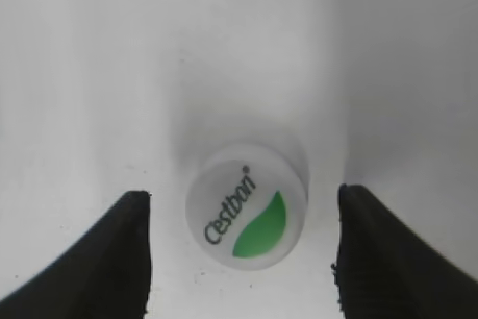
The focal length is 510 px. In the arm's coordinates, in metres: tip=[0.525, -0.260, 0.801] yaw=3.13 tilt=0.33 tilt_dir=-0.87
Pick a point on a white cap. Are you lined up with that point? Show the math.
White cap: at (247, 210)
Spot straight below the gripper: (250, 218)
Gap right in the image ≈ -0.001 m
Gap up in the image ≈ 0.002 m
Image right, in the arm's axes = (cos(yaw), sin(yaw)) = (cos(3.13), sin(3.13)) = (-1.000, 0.012)
Image up, in the arm's axes = (-sin(yaw), cos(yaw)) = (-0.012, -1.000)
Move = gap right * image right + gap up * image up = -0.001 * (-1.000, 0.012) + 0.002 * (-0.012, -1.000) = (0.001, -0.002) m
New position = tip + move = (0.525, -0.260) + (0.001, -0.002) = (0.526, -0.262) m
Length of the move = sqrt(0.001^2 + (-0.002)^2) = 0.002 m
Lined up (within 0.02 m)? 0.002 < 0.02, so yes
